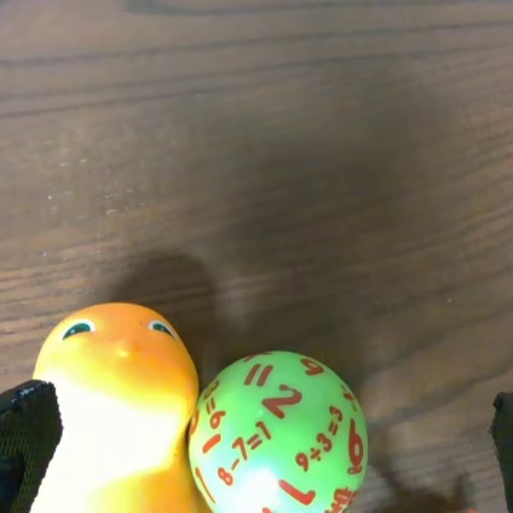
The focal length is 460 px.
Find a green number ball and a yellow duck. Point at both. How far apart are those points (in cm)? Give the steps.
Green number ball: pixel (280, 433), depth ≈ 14.6 cm
Yellow duck: pixel (117, 406), depth ≈ 15.1 cm
Offset across the image ≈ 5.3 cm
Depth offset = 15.1 − 14.6 = 0.5 cm
Distance = √(offset across the image² + depth offset²) = √(5.3² + 0.5²) = 5.3 cm
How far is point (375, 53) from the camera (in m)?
0.25
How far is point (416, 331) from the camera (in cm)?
21.7
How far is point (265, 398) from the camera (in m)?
0.15
